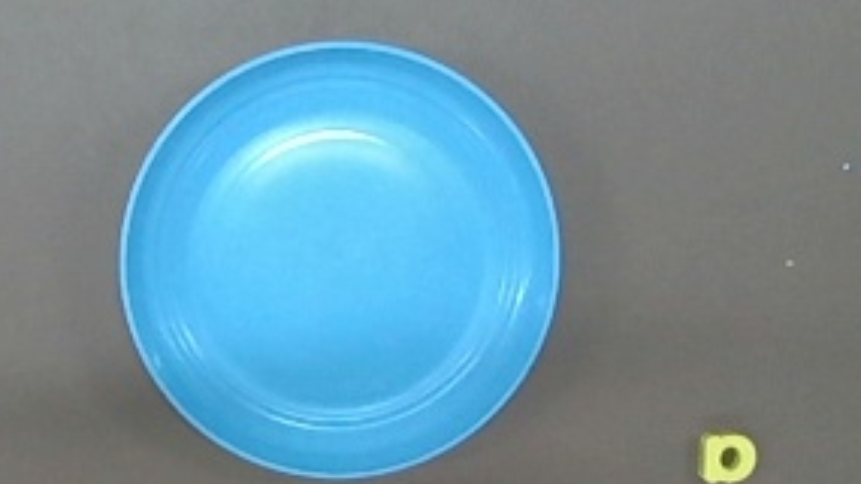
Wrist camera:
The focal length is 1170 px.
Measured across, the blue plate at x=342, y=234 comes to 0.195 m.
